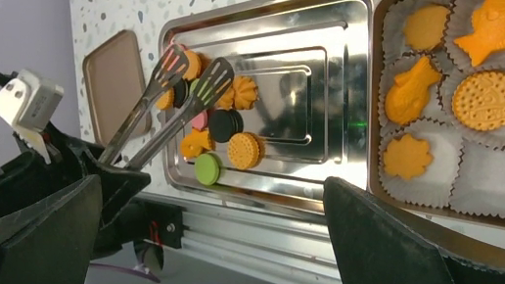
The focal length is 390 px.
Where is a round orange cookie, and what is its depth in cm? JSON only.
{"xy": [486, 99], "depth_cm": 30.1}
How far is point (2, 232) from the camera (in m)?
0.09
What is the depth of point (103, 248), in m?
0.58
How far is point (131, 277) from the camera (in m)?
0.74
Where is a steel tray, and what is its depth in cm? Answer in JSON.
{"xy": [299, 40], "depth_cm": 43.8}
